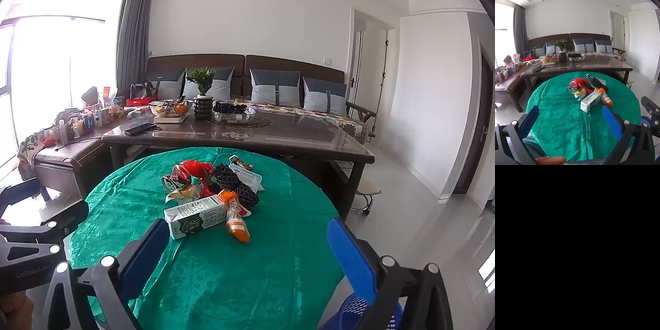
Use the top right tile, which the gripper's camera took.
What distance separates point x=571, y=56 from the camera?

87.8 cm

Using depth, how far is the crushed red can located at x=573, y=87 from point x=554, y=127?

21.9 cm

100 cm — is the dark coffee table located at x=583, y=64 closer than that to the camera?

yes

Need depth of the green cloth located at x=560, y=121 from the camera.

28.2 cm

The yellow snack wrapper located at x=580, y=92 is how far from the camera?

38.1 cm

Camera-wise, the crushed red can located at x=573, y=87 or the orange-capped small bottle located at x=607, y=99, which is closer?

the orange-capped small bottle

